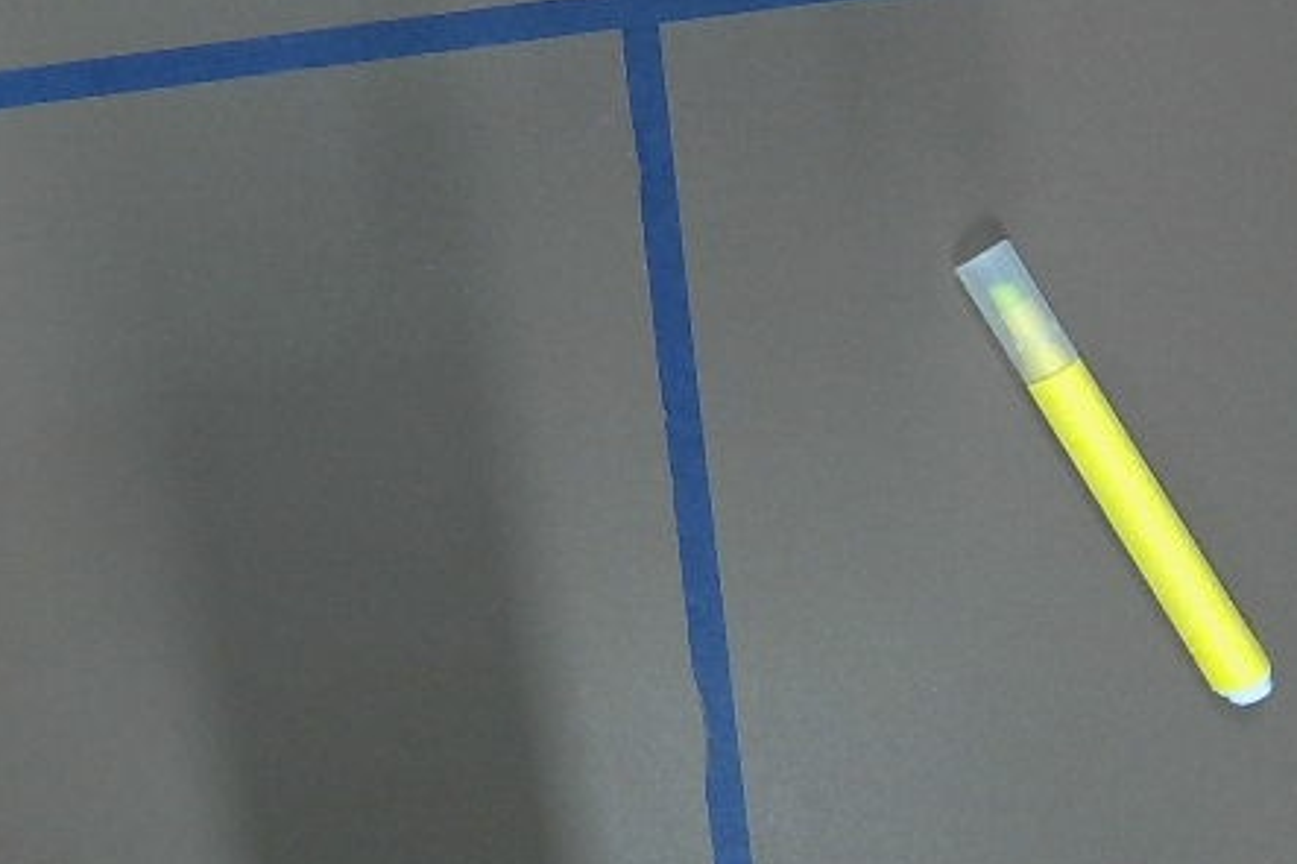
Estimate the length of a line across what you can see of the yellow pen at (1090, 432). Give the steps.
True size ≈ 13.5 cm
Endpoints: (977, 250), (1257, 700)
Size in pixels = √((1257 - 977)² + (700 - 250)²) = 530 px
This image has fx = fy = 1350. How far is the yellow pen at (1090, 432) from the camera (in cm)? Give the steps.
Depth = focal length × true size / size in pixels = 1350 × 13.5 / 530 = 34.4 cm
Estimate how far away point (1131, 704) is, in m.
0.359
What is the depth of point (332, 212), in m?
0.365
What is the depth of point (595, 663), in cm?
36.5
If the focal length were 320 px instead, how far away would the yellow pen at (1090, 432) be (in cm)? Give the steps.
Depth = focal length × true size / size in pixels = 320 × 13.5 / 530 = 8.2 cm
